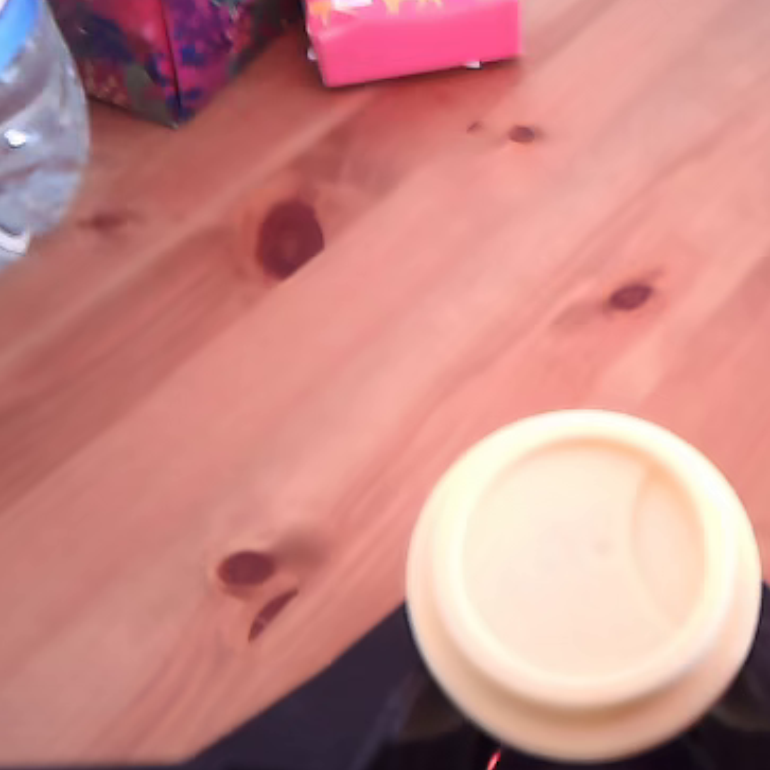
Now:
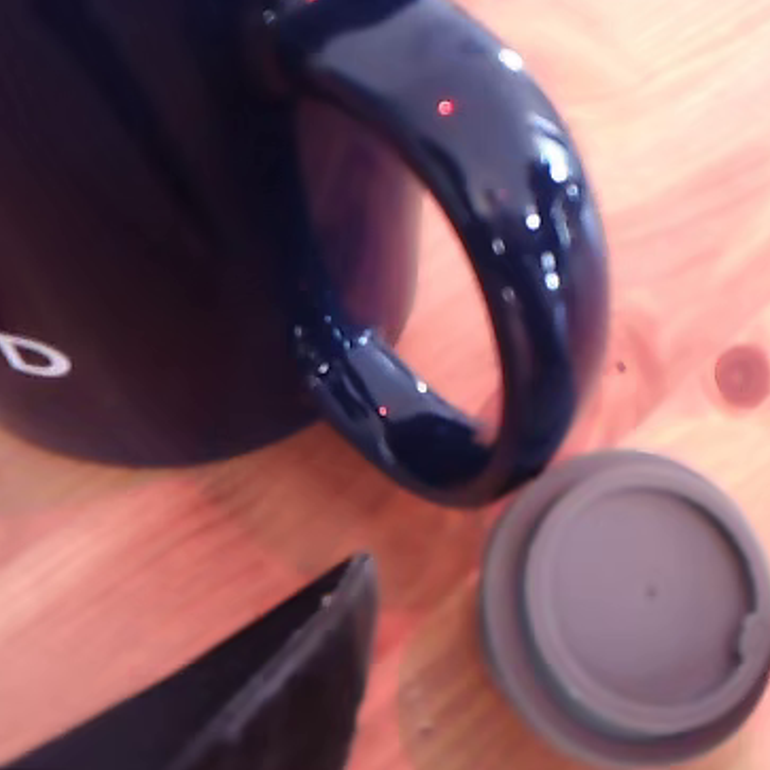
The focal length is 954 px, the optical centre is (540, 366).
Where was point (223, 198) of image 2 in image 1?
out of view
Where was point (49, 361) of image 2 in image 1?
out of view
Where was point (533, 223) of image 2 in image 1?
out of view
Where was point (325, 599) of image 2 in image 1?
on the gripper
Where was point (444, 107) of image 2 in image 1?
out of view
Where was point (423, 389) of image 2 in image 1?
out of view
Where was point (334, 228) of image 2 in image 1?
out of view
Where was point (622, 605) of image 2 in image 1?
out of view
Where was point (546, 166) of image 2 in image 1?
out of view
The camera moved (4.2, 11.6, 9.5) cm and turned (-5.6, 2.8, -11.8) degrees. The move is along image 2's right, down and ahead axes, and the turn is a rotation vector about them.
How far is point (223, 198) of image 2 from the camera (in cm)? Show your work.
Match in image 1: out of view, so can't triangulate
Depth by eye ≈ 10.1 cm
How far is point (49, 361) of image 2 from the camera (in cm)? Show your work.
Match in image 1: out of view, so can't triangulate
Depth by eye ≈ 12.0 cm
